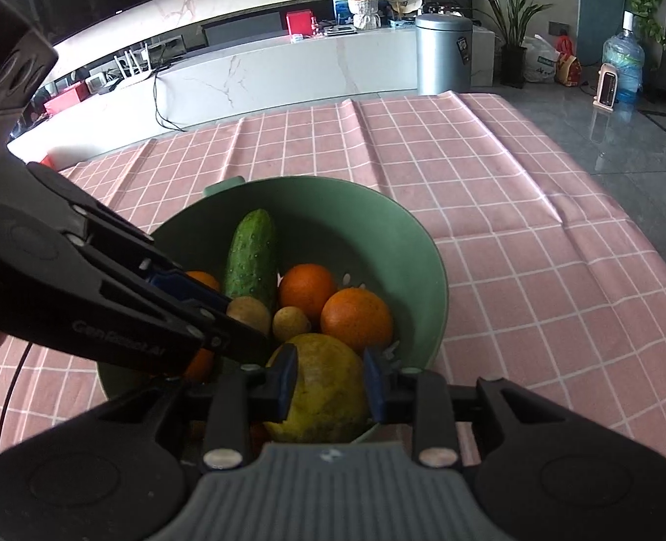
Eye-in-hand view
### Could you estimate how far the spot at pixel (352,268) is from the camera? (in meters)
approximately 0.27 m

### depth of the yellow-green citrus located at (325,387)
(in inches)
approximately 7 in

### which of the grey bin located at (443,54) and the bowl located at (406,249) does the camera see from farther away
the grey bin

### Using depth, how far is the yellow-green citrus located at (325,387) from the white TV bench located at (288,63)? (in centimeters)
approximately 165 cm

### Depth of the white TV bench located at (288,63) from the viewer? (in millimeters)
approximately 1473 mm

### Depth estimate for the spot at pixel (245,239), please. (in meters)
approximately 0.24 m

